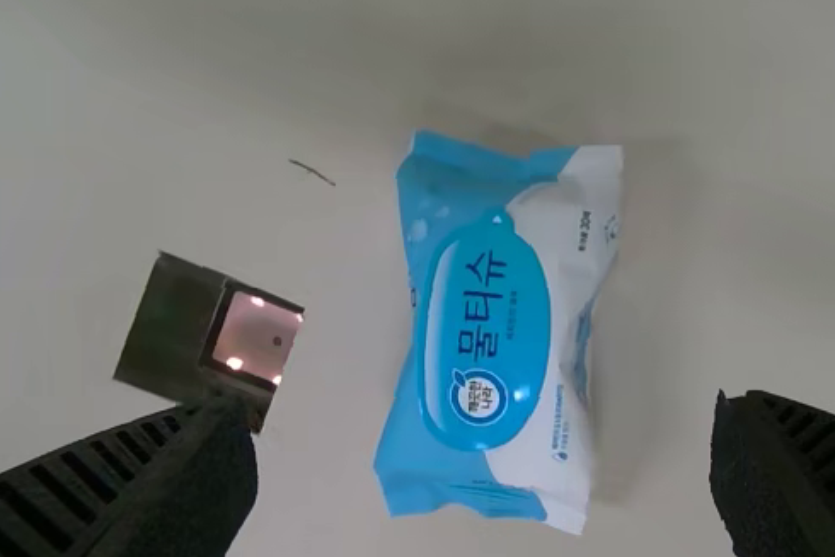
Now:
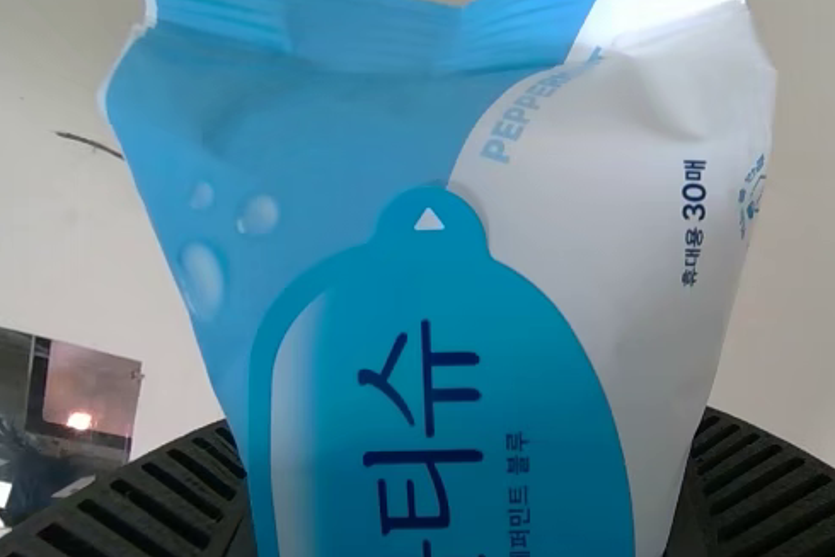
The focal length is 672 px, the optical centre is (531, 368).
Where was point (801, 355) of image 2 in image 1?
[753, 366]
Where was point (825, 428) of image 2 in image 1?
hidden
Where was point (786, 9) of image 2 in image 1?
[759, 138]
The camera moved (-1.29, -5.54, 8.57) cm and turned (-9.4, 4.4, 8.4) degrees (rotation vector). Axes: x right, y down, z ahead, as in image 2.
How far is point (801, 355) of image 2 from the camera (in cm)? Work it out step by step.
Same point in image 1: (753, 366)
Lens distortion: small
Without the rotation = (753, 366) rotated by (9.4, -4.4, -8.4) degrees = (690, 228)
Shift in y = 228 - 355 = -127 px
Pixels from centre = 228 - 368 = -140 px
Depth = (focal length * move down - pixels from centre * move ahead) / shift = (672 * (-5.54) - (-140) * 8.57) / (-127) = (-3722.88 - (-1199.8)) / (-127) = -2523.08 / (-127) = 19.9 cm
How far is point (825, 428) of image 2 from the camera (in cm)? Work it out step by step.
Same point in image 1: hidden, so can't triangulate
Estimated depth ~ 20.4 cm
